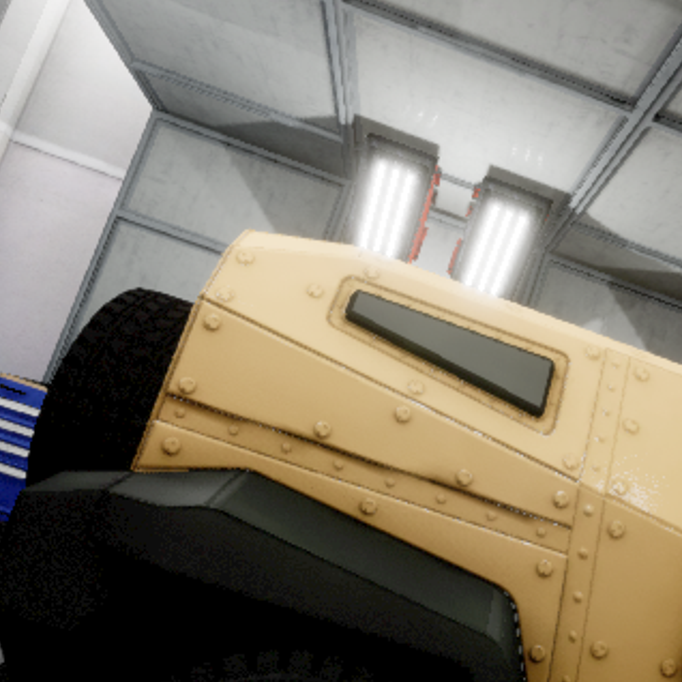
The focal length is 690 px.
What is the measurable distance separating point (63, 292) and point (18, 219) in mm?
1037

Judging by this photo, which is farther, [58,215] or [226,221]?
[58,215]

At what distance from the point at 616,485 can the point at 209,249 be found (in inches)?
222

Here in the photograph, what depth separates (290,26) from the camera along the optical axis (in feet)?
16.3

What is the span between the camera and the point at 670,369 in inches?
81.7

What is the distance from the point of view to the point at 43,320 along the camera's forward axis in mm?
8994

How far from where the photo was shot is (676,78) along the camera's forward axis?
12.1 feet

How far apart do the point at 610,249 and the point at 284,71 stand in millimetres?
3196

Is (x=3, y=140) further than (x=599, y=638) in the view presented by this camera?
Yes

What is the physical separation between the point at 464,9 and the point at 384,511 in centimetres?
325

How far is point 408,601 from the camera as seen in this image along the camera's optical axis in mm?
1521

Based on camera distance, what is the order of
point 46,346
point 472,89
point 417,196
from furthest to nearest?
point 46,346 > point 417,196 > point 472,89

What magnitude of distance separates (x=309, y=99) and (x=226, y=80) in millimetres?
765

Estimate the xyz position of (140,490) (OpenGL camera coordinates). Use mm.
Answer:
(-470, -371, -1744)

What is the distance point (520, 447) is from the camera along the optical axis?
1880mm

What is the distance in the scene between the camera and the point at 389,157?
19.0ft

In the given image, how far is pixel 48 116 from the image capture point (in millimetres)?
9463

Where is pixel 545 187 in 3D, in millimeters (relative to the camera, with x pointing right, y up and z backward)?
(1714, 1248, -5604)

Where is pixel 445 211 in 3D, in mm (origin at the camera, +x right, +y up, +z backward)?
(1078, 1262, -6908)

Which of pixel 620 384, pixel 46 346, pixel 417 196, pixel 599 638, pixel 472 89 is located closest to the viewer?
pixel 599 638

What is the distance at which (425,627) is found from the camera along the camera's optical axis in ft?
4.95

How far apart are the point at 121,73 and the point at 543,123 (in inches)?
255

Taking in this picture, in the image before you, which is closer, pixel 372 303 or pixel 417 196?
pixel 372 303
